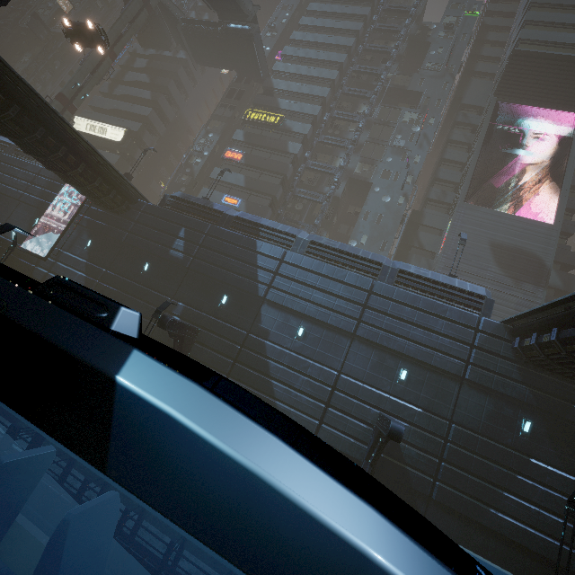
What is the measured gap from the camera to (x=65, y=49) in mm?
56281

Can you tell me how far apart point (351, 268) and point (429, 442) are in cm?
1044

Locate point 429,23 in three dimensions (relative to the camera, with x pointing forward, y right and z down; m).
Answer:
(44.75, 22.03, -41.04)

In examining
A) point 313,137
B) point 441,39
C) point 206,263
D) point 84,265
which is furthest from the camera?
point 441,39

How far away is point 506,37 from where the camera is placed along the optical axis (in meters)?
39.6

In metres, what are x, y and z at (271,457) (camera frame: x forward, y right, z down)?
(0.74, -0.04, 0.44)

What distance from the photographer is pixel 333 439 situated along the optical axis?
49.9 feet

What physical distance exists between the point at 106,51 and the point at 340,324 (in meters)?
44.5

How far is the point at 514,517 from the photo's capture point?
13.1m

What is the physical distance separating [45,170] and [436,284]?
32982mm

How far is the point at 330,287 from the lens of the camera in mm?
17844

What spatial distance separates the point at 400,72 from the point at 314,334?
40.7 meters

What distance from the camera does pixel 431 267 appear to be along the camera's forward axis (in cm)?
3141

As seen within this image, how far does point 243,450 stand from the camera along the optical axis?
0.74m

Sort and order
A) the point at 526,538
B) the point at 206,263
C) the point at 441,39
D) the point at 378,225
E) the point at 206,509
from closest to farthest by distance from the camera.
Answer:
1. the point at 206,509
2. the point at 526,538
3. the point at 206,263
4. the point at 378,225
5. the point at 441,39

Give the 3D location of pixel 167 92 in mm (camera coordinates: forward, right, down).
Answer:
(45125, -18826, -30671)

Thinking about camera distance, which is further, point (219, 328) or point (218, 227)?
point (218, 227)

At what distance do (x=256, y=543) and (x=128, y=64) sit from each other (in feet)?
214

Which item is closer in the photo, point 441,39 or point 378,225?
point 378,225

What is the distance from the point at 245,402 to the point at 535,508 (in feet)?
63.1

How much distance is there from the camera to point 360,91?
36438mm

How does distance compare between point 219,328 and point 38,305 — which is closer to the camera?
point 38,305

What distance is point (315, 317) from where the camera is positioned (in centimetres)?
1739
